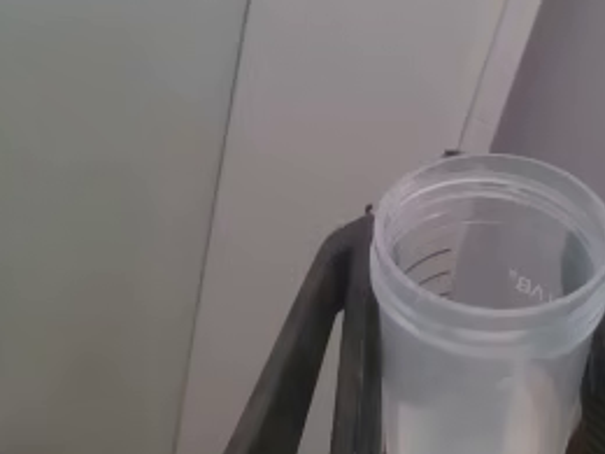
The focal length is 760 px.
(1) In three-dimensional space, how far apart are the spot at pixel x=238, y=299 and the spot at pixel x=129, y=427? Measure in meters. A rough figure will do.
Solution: It comes to 0.40 meters.
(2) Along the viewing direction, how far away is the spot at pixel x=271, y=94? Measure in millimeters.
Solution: It's about 969 millimeters away.
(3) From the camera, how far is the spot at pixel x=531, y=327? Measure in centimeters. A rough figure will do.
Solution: Approximately 10 centimeters.
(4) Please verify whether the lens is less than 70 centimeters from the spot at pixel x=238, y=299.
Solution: Nope
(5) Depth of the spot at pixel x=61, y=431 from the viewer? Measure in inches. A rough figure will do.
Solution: The depth is 54 inches.
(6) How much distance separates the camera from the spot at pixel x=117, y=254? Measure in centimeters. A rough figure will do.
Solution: That's 118 centimeters.
